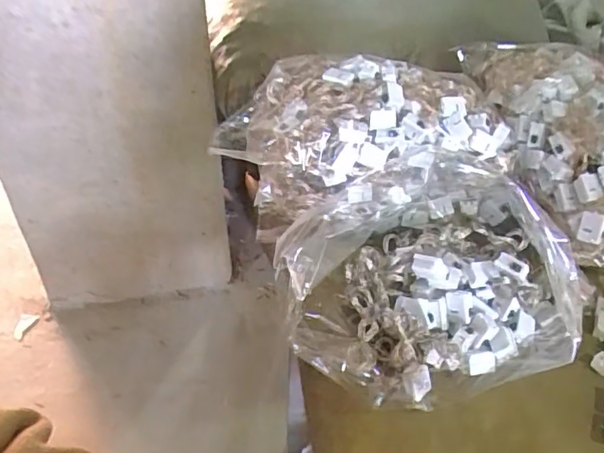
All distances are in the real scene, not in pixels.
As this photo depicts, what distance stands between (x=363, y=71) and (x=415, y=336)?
0.245 meters

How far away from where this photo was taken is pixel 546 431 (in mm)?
417

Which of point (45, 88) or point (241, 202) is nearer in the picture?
point (45, 88)

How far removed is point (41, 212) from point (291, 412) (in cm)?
64.5

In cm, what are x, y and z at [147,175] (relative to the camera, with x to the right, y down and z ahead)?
(-31.1, -10.4, 111.7)

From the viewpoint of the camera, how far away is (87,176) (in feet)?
3.535

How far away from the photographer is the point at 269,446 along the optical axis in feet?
3.749

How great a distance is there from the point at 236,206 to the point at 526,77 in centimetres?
112.5

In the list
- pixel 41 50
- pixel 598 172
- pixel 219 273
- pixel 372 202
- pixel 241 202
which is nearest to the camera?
pixel 598 172

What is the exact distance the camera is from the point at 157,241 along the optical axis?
1.241 m

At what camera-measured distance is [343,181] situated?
1.657 ft

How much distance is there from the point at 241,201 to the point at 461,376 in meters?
1.170

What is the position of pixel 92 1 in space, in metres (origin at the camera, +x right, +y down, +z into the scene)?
(-0.319, -0.344, 0.848)

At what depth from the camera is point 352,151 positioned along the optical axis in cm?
48.3

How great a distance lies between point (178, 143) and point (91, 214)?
0.826 ft

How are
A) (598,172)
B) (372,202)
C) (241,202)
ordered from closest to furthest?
(598,172), (372,202), (241,202)

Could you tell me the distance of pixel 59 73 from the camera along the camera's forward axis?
0.928 metres

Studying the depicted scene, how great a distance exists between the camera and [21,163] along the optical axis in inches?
41.45

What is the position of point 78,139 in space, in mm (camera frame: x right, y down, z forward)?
(-410, -160, 1024)

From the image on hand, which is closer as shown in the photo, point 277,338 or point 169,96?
point 169,96

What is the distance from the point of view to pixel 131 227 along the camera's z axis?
3.913 feet

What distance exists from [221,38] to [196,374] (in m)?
0.776

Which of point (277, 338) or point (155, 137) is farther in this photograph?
point (277, 338)
